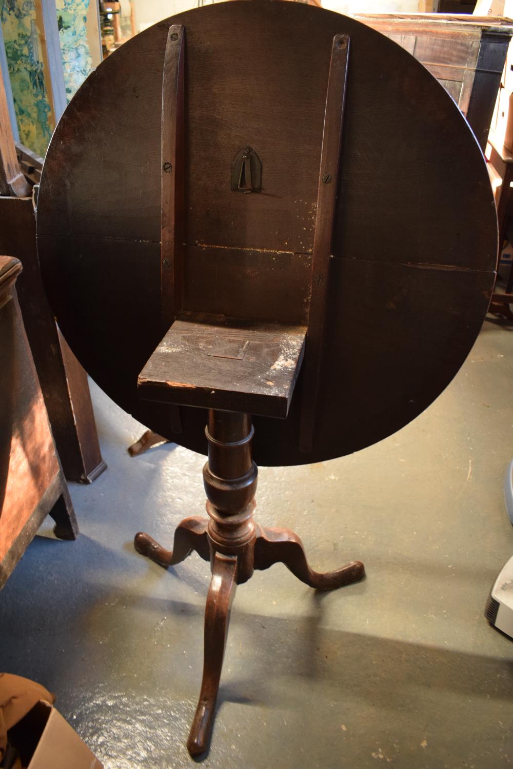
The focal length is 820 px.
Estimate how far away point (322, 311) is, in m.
1.29
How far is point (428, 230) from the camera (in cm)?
122.9
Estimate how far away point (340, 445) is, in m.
1.46
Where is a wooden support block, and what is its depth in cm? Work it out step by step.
Position in the image: (225, 364)
Opposite edges: (142, 369), (300, 361)
Apparent span = √((300 - 142)² + (369 - 361)²) = 158 px
Actual span ≈ 23.8 cm
Depth = focal length · actual span / apparent span = 820 · 23.8 / 158 = 123.5 cm
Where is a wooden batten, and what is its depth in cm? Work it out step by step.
Position in the image: (323, 235)
Opposite edges: (305, 450), (342, 35)
Apparent span = √((342 - 305)² + (450 - 35)²) = 417 px
Actual span ≈ 63.4 cm
Depth = focal length · actual span / apparent span = 820 · 63.4 / 417 = 124.7 cm
